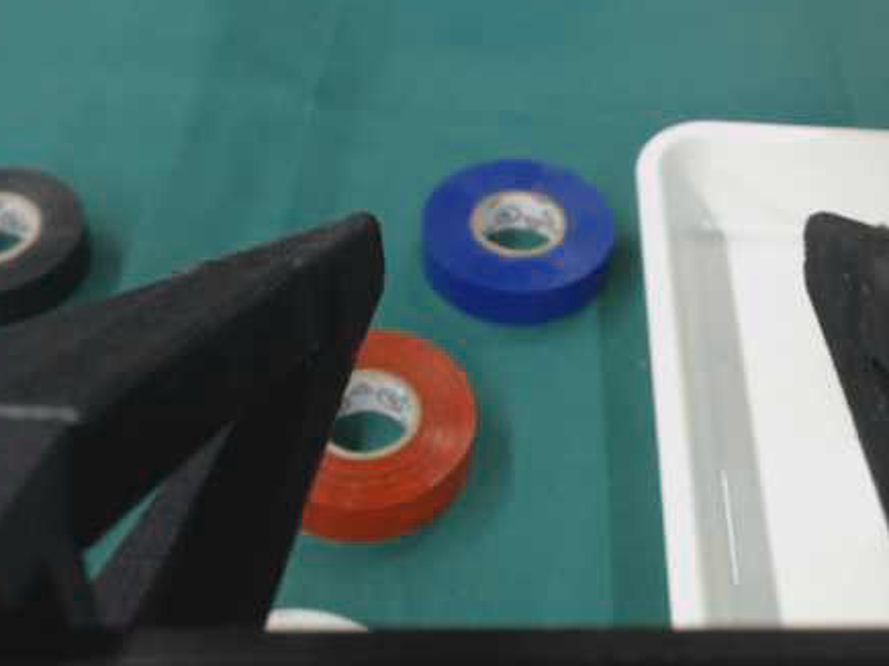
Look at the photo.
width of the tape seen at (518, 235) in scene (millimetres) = 70
